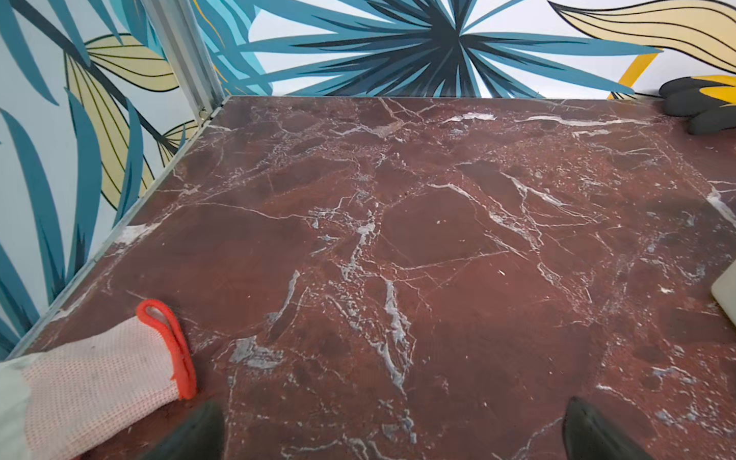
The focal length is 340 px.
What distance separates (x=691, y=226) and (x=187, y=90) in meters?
0.529

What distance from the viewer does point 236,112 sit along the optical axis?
0.395 m

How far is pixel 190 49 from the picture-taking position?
1.364 ft

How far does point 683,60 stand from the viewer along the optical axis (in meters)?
0.351

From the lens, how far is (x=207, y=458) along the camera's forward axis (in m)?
0.092

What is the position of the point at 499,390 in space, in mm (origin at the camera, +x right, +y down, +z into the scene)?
(71, 79, 180)

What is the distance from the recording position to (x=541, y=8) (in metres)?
0.340

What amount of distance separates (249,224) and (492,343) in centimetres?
19.5

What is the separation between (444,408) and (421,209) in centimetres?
13.9

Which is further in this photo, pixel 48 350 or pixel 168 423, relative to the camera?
pixel 48 350

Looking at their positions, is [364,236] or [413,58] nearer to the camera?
[364,236]

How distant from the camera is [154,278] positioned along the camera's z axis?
251 millimetres

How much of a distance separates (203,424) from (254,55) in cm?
42.5

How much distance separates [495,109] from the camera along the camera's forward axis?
357 millimetres

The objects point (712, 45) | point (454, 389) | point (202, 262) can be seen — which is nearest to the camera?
point (454, 389)

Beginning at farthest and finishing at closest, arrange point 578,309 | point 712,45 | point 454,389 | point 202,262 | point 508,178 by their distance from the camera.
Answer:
point 712,45 → point 508,178 → point 202,262 → point 578,309 → point 454,389

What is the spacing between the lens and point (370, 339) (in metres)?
0.206

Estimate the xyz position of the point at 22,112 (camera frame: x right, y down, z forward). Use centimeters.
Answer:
(-26.1, -8.4, 27.7)

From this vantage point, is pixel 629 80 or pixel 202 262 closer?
pixel 202 262

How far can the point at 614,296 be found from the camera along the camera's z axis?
20.8 cm

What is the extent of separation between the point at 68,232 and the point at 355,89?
12.55 inches

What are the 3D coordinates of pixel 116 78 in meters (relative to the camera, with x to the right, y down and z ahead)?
(-0.246, -0.141, 0.351)

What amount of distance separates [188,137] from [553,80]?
45.8 centimetres
